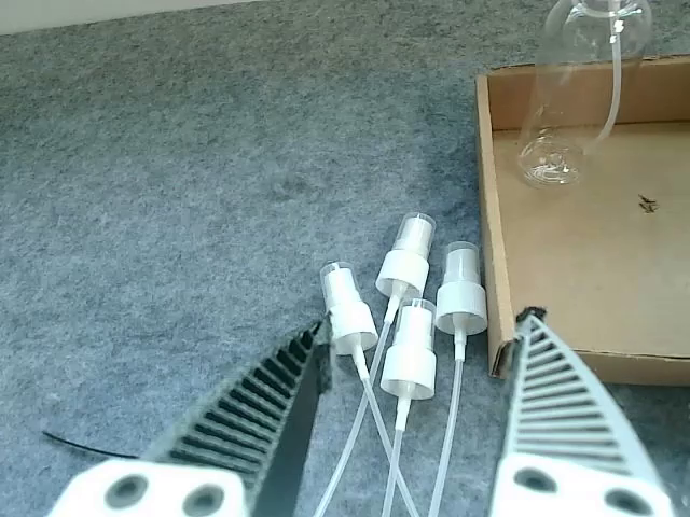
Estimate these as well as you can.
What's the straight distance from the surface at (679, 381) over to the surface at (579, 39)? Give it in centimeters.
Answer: 14.1 cm
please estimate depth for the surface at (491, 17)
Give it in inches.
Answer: 13.4 in
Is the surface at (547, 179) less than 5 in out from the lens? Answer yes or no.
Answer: No
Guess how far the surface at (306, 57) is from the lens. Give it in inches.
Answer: 13.8 in
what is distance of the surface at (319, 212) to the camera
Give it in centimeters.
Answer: 27.6 cm
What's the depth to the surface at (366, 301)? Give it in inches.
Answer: 9.6 in
